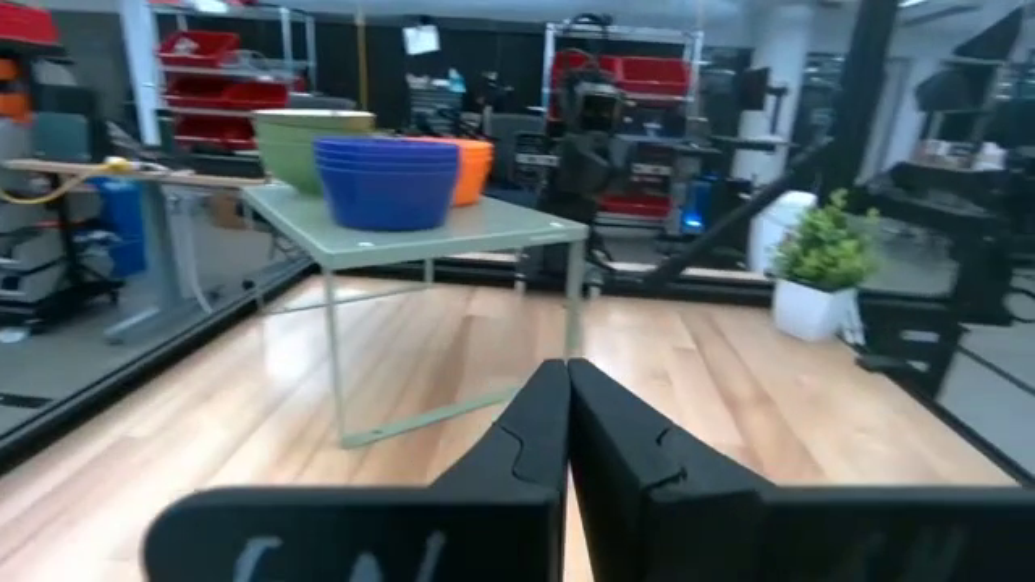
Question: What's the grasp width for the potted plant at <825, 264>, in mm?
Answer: It measures about 99 millimetres.

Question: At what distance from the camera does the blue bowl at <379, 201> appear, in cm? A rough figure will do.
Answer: The camera is 39 centimetres from the blue bowl at <379, 201>.

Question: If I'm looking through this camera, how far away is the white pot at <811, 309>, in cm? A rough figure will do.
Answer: It's about 62 centimetres away.

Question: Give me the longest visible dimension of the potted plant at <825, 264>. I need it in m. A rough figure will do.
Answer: 0.15 metres end to end.

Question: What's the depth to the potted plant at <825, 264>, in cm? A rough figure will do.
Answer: It's about 60 centimetres away.

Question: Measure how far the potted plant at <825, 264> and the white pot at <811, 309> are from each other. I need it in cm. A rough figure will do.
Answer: Roughly 6 centimetres in a straight line.

